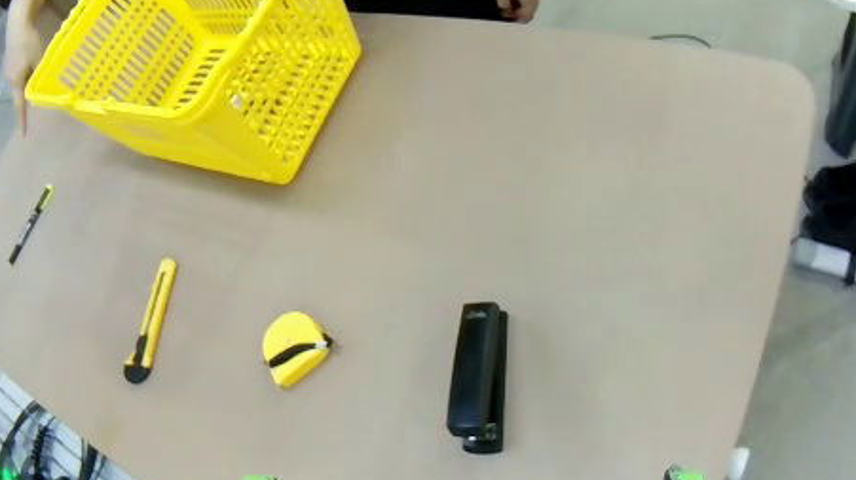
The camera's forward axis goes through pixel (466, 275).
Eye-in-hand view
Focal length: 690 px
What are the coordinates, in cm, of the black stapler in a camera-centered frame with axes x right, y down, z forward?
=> (1.1, 6.6, 52.9)
